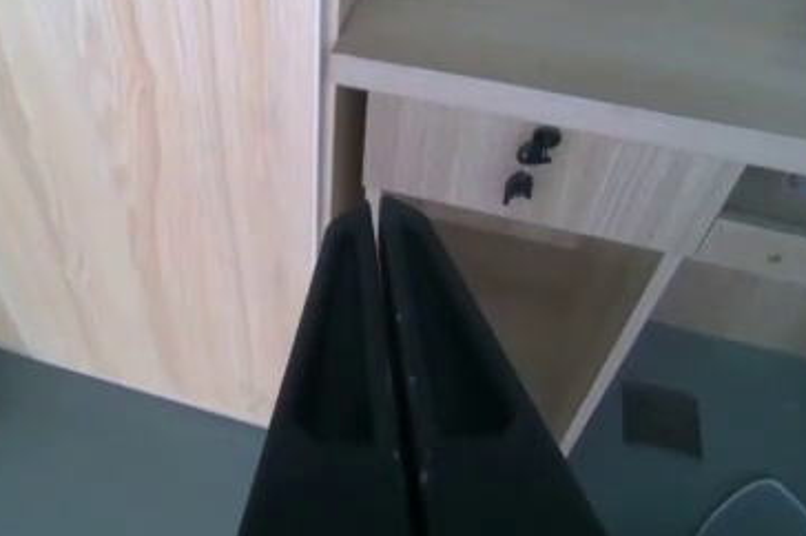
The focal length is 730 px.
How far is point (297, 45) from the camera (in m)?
0.56
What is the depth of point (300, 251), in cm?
71.8
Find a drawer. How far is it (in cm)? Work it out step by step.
Position in the image: (629, 191)
Edge pixels: (366, 139), (718, 210)
Apparent size = √((718 - 366)² + (210 - 139)²) = 359 px
Physical size ≈ 28.2 cm
Depth = focal length × physical size / apparent size = 730 × 28.2 / 359 = 57.3 cm
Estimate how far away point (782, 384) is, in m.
1.15
